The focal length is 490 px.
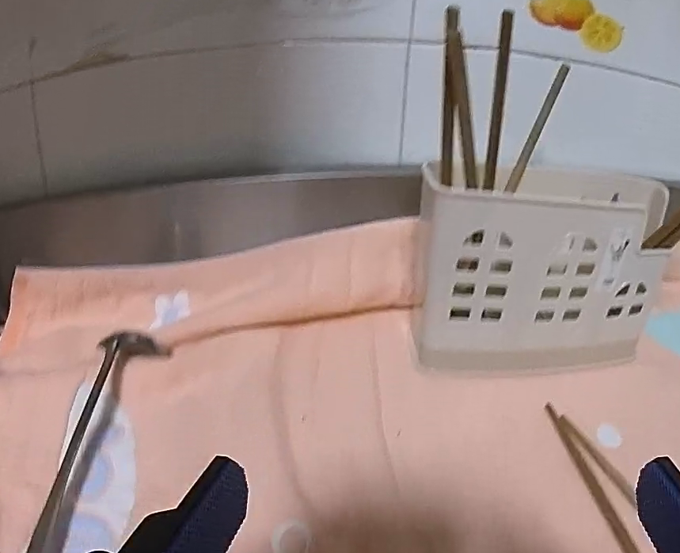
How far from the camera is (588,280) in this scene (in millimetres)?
306

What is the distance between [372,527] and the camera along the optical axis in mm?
238

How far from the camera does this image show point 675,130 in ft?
1.342

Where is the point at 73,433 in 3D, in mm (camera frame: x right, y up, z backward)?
(-183, -96, -279)

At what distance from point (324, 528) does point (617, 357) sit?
27.4 centimetres

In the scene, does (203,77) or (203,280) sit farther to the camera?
(203,280)

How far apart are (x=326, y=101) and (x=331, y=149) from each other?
0.139 ft

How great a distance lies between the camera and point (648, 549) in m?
0.202

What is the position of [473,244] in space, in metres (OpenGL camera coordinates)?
(0.083, 0.021, -0.297)

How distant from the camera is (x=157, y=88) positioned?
1.199 ft

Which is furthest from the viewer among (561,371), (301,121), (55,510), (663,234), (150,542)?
(301,121)

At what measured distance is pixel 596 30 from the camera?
360mm

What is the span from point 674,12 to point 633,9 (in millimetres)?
52

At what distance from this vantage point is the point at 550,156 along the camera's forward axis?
0.422 m

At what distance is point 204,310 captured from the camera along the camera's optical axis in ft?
1.291

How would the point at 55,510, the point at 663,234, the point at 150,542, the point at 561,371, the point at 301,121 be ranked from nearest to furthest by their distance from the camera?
the point at 150,542, the point at 55,510, the point at 663,234, the point at 561,371, the point at 301,121

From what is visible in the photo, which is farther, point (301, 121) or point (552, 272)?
point (301, 121)

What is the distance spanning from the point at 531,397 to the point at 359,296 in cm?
15.9

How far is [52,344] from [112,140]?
0.175 m

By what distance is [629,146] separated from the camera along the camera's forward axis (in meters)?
0.418

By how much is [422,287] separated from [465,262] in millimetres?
40

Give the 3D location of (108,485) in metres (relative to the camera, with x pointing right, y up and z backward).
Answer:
(-0.153, -0.124, -0.264)
